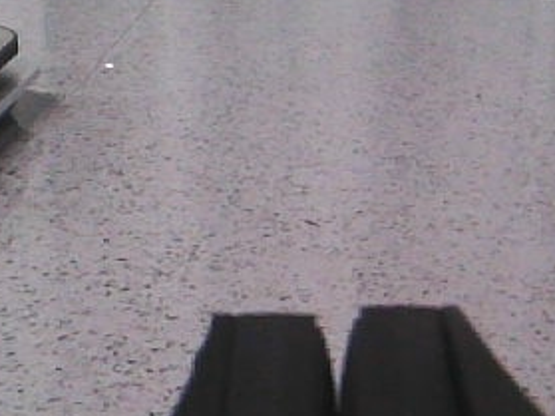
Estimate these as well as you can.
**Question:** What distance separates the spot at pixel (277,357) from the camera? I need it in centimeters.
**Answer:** 10.0

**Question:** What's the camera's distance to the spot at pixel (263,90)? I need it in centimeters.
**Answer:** 49.8

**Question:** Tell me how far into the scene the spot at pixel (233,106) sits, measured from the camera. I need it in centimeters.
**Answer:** 47.6

